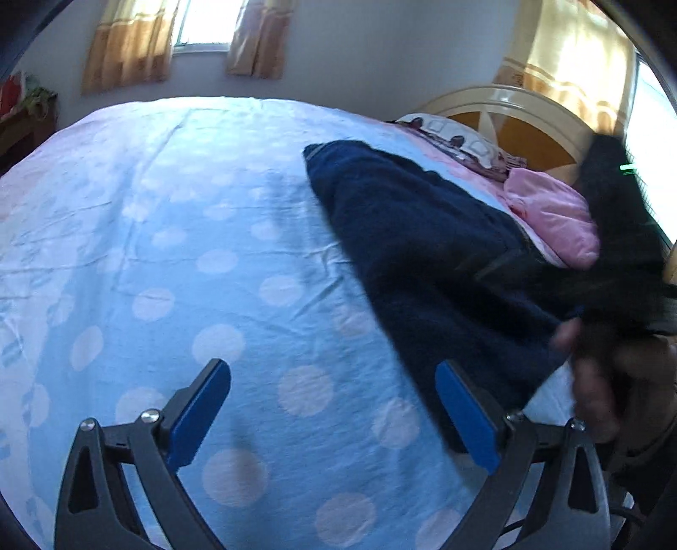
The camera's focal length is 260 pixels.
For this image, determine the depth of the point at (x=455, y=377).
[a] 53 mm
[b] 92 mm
b
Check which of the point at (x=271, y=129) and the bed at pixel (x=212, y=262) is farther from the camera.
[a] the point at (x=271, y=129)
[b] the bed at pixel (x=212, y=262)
a
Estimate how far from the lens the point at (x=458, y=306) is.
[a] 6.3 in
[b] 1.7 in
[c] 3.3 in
a
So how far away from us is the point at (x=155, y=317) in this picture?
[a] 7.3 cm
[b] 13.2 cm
b
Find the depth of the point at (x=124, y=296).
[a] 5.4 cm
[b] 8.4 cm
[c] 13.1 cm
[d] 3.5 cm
c
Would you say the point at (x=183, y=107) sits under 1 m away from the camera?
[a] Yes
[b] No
a
